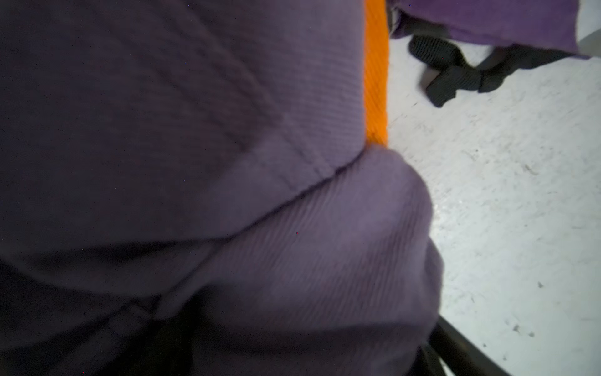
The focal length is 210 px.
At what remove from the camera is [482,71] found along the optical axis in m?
0.094

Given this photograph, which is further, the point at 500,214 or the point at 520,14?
the point at 500,214

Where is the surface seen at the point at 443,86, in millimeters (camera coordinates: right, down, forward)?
(65, -41, 95)

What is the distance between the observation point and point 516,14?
79 millimetres

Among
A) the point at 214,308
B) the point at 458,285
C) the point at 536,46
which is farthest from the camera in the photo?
the point at 458,285

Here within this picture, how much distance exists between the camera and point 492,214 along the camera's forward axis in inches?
4.18

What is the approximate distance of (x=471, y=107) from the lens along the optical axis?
3.86 inches

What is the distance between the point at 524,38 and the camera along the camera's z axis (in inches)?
3.37

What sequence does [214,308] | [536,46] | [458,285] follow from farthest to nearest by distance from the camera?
1. [458,285]
2. [536,46]
3. [214,308]

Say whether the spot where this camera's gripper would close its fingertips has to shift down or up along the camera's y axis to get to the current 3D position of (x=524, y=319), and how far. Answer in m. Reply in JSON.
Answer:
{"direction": "down", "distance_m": 0.019}

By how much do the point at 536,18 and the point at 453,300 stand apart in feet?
0.398

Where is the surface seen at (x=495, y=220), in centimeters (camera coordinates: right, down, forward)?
(9.9, 1.7, 10.7)

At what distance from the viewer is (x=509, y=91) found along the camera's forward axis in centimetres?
9.8

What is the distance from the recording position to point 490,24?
8.1 centimetres

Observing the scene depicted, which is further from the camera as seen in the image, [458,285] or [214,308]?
[458,285]

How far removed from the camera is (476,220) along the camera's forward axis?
106 mm

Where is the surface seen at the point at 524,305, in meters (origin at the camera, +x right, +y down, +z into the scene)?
(0.122, 0.061, 0.114)

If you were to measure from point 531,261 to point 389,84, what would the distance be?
11.5 centimetres

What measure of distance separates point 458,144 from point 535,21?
0.047m

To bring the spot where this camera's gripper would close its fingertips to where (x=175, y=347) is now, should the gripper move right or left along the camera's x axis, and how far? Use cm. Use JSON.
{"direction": "left", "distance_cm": 4.2}

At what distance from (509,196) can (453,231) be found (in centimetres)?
3.2

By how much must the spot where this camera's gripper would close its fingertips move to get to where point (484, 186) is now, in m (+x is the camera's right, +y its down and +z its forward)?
(0.091, -0.049, 0.009)

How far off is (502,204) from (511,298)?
0.165ft

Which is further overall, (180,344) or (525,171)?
(525,171)

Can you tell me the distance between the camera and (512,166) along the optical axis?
0.338ft

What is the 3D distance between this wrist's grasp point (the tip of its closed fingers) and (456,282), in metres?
0.084

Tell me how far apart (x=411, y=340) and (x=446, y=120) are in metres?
0.087
